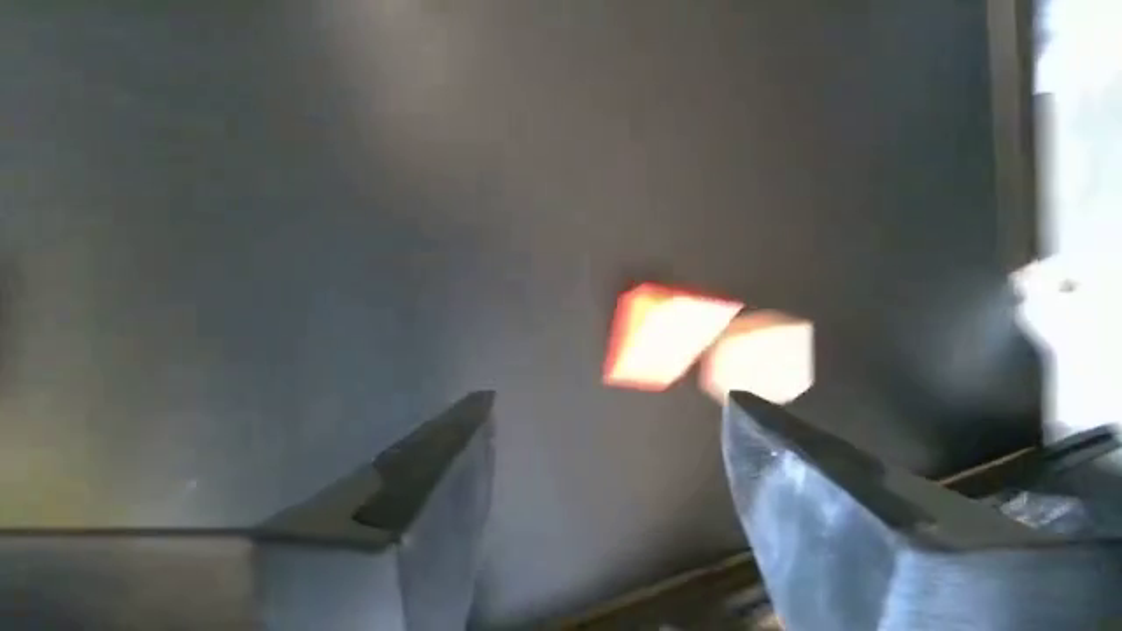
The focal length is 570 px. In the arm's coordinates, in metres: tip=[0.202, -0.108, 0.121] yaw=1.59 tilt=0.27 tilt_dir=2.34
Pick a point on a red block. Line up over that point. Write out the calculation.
Red block: pixel (658, 337)
Spot straight below the gripper: (528, 314)
Error right in the picture ≈ 0.053 m
Error up in the picture ≈ -0.010 m
Picture right, in the arm's axes = (cos(yaw), sin(yaw)) = (cos(1.59), sin(1.59)) = (-0.019, 1.000)
Picture up, in the arm's axes = (-sin(yaw), cos(yaw)) = (-1.000, -0.019)
Move = error right × picture right + error up × picture up = 0.053 × (-0.019, 1.000) + (-0.010) × (-1.000, -0.019) = (0.009, 0.053) m
Target = tip + move = (0.202, -0.108) + (0.009, 0.053) = (0.211, -0.055) m
Length of the move = √(0.009² + 0.053²) = 0.054 m
Lined up before moving (within 0.02 m)? 0.054 ≥ 0.02, so no
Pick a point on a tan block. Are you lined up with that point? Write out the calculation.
Tan block: pixel (768, 356)
Spot straight below the gripper: (528, 314)
Error right in the picture ≈ 0.094 m
Error up in the picture ≈ -0.017 m
Picture right, in the arm's axes = (cos(yaw), sin(yaw)) = (cos(1.59), sin(1.59)) = (-0.019, 1.000)
Picture up, in the arm's axes = (-sin(yaw), cos(yaw)) = (-1.000, -0.019)
Move = error right × picture right + error up × picture up = 0.094 × (-0.019, 1.000) + (-0.017) × (-1.000, -0.019) = (0.015, 0.094) m
Target = tip + move = (0.202, -0.108) + (0.015, 0.094) = (0.217, -0.014) m
Length of the move = √(0.015² + 0.094²) = 0.095 m
Lined up (within 0.02 m)? 0.095 ≥ 0.02, so no
